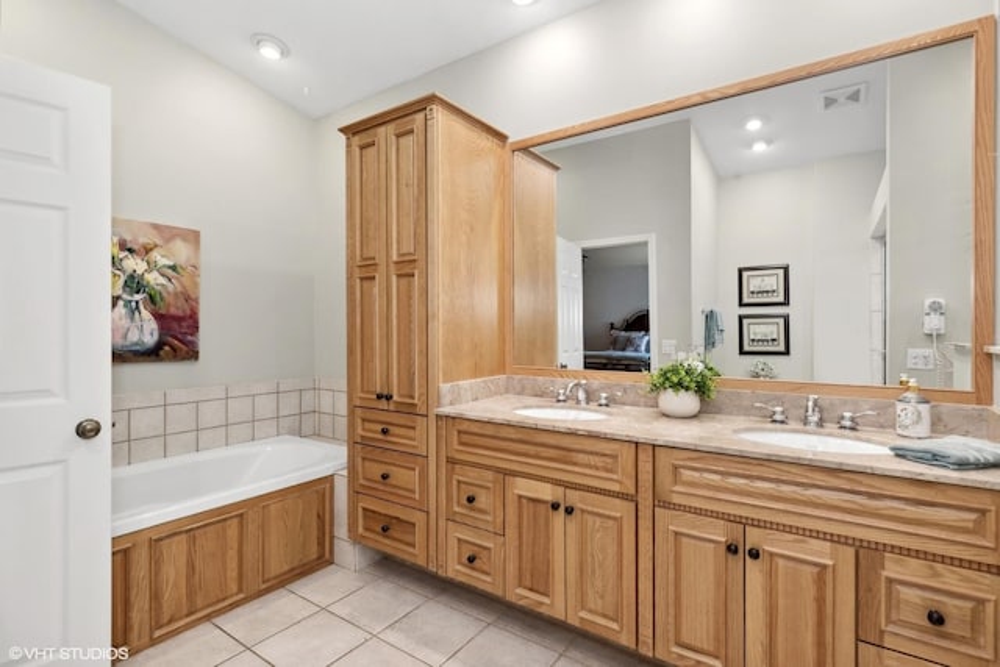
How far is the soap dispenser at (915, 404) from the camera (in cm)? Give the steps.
Edges: (912, 378), (912, 438)
Actual span ≈ 19.6 cm
Span in pixels = 438 - 378 = 60 px
Focal length ≈ 480 px
Distance from the camera = focal length * actual span / span in pixels = 480 * 19.6 / 60 = 156.8 cm
